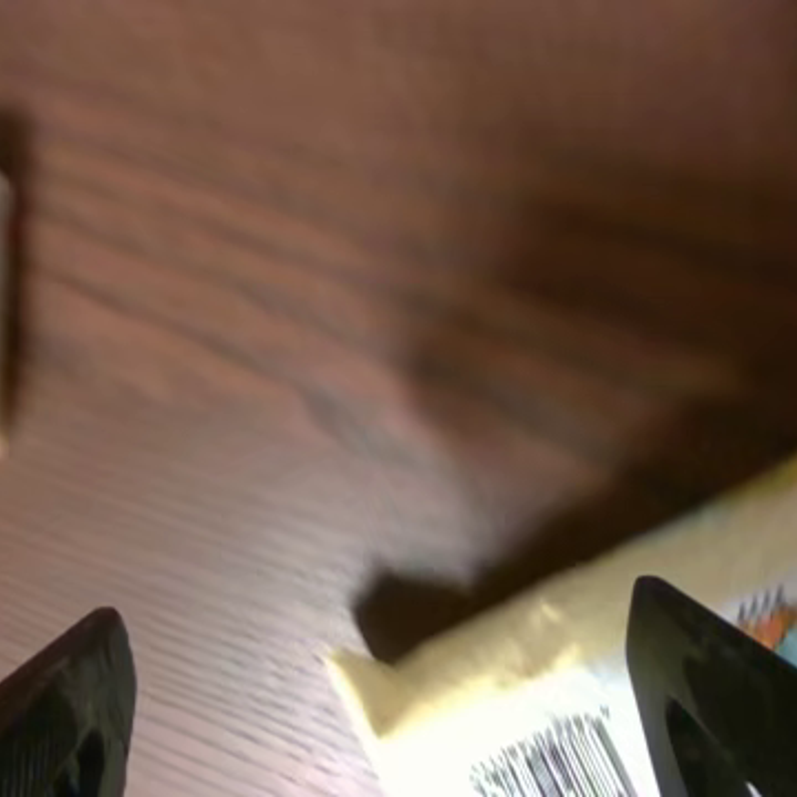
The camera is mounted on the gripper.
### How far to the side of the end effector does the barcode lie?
1.3in to the right

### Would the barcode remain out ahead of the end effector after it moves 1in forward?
no

